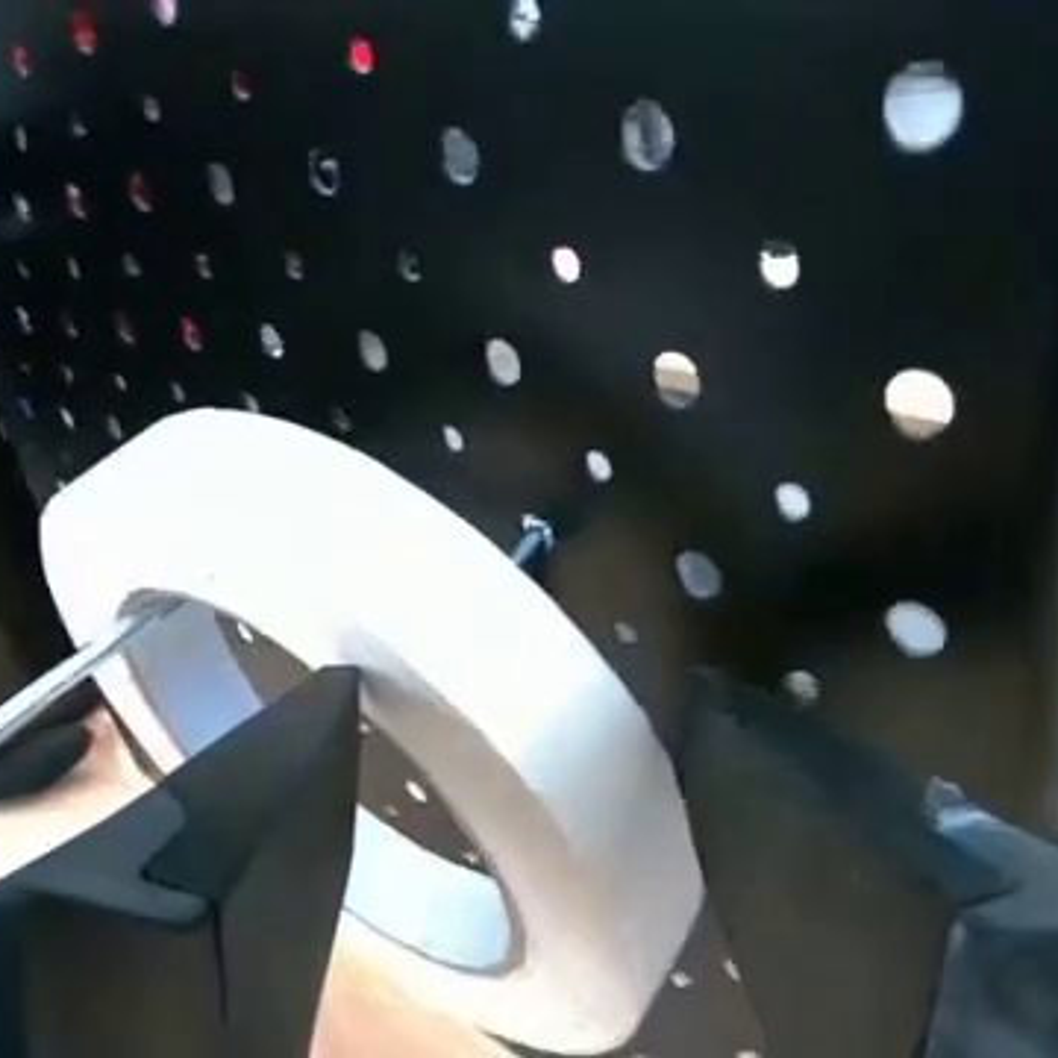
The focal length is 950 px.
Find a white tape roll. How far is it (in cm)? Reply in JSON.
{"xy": [233, 515], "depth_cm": 11.6}
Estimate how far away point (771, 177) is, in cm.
8.8
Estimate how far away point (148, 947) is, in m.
0.046
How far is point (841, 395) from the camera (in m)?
0.093
